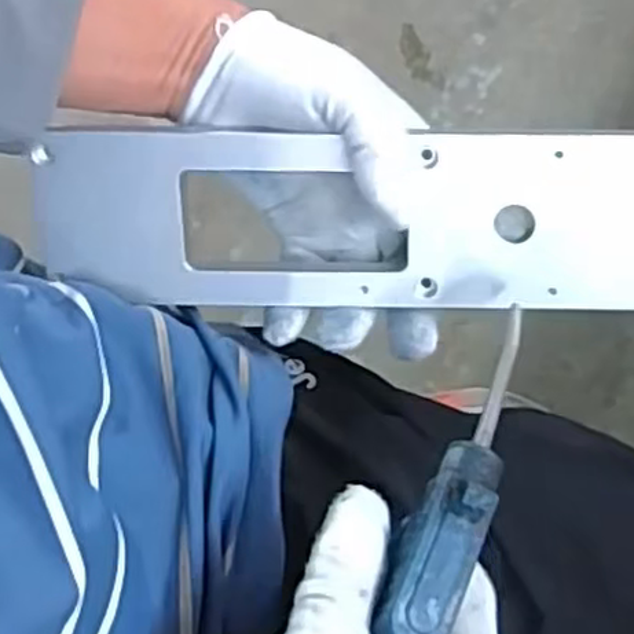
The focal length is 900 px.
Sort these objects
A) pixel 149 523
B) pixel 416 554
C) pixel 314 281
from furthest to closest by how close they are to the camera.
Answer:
pixel 314 281
pixel 149 523
pixel 416 554

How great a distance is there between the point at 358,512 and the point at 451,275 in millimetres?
137

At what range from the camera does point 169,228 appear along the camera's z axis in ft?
1.34

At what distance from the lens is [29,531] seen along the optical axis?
0.31 metres

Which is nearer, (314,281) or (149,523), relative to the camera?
(149,523)

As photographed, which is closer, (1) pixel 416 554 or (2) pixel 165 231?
(1) pixel 416 554

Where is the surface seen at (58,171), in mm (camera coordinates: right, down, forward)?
(-112, -65, 410)

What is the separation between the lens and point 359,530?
299 millimetres

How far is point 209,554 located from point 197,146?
168mm

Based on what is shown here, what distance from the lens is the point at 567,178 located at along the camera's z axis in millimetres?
374

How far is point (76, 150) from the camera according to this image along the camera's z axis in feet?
1.32

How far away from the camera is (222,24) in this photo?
0.39m

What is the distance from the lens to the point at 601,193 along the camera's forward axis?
0.38 metres

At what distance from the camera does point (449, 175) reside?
1.257ft

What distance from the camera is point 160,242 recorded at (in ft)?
1.35

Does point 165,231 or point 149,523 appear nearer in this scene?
point 149,523

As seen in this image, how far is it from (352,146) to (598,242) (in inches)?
4.63

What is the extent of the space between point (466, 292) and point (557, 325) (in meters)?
0.57

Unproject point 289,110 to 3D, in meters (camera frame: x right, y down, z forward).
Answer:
(-0.011, -0.087, 0.376)

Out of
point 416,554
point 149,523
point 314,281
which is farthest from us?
point 314,281

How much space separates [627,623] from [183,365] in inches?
9.76

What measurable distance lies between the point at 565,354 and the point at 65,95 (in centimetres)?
66.2

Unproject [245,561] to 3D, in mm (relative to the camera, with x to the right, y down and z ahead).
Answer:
(-27, 96, 377)
